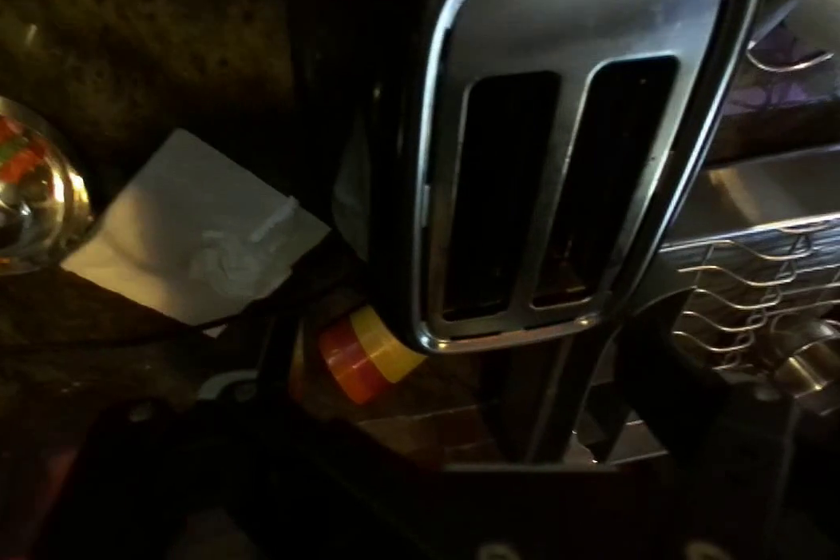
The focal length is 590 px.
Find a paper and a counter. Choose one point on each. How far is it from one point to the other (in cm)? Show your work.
Paper: at (174, 225), depth: about 44.7 cm
Counter: at (166, 61), depth: about 36.5 cm
Offset in the image plane: about 9.8 cm
Depth offset = 44.7 - 36.5 = 8.2 cm
Straight-line distance = sqrt(offset in the image plane^2 + depth offset^2) = sqrt(9.8^2 + 8.2^2) = 12.8 cm
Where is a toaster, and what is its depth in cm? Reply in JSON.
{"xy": [552, 185], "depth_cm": 26.0}
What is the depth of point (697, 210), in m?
0.410
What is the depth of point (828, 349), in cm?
55.6
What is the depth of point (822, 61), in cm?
43.1
